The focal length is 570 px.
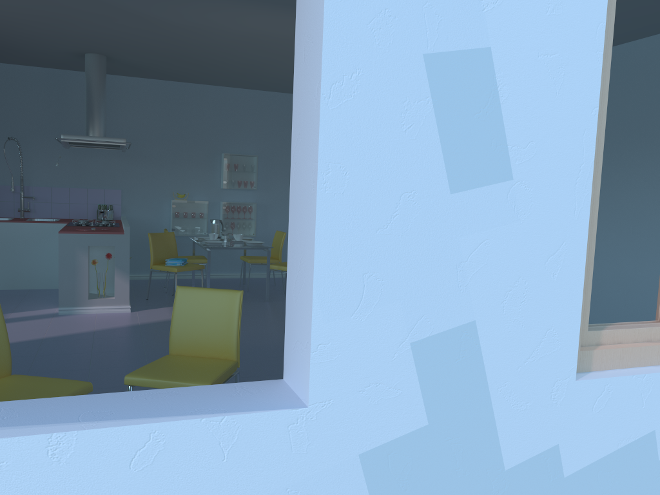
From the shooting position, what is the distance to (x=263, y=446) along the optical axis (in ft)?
4.06

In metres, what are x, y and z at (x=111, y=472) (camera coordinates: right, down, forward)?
(-0.43, 0.45, 1.13)

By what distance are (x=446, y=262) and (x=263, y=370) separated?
8.69 feet

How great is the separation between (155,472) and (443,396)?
68 centimetres

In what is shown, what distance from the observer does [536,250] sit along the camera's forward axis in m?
1.44

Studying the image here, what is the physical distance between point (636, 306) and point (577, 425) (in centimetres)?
314

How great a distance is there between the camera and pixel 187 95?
723 cm

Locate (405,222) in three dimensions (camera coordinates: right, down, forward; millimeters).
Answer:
(173, -58, 1304)

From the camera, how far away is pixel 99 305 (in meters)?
5.26

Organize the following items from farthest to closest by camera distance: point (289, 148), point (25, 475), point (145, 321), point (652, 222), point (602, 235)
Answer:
point (289, 148), point (145, 321), point (602, 235), point (652, 222), point (25, 475)

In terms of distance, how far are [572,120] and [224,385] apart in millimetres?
1089

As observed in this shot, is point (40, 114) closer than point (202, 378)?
No

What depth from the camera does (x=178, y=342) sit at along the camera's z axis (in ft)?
9.15

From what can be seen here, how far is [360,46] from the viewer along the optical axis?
1.22 m

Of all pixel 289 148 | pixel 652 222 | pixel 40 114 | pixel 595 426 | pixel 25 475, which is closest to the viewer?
pixel 25 475

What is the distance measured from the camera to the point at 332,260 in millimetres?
1251

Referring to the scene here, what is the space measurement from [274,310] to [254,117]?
302cm

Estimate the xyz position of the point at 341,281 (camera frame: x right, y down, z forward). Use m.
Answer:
(0.03, 0.08, 1.26)

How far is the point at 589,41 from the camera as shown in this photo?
1.44 m

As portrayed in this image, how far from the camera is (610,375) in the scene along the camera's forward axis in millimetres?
1600

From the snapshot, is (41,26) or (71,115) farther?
(71,115)

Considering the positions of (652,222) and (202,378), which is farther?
(652,222)

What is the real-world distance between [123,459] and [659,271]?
13.3 feet
